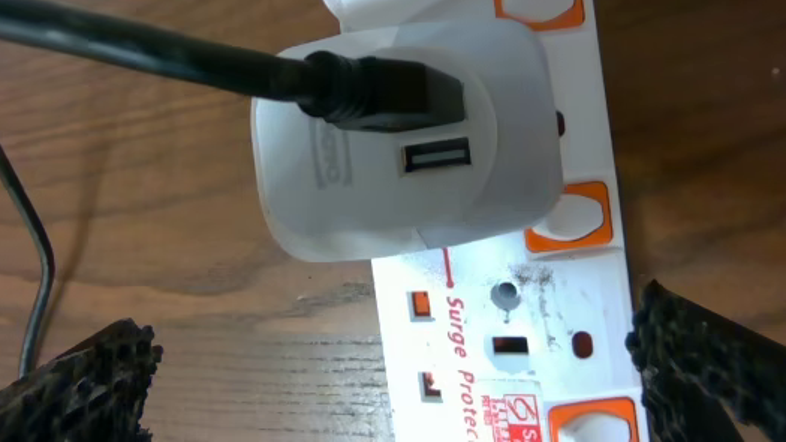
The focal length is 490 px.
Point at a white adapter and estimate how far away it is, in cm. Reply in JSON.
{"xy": [370, 195], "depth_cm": 9.9}
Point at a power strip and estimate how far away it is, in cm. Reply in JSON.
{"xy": [506, 306], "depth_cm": 12.4}
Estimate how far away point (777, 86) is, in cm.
12.3
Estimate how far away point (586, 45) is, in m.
0.120
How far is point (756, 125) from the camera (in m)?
0.125
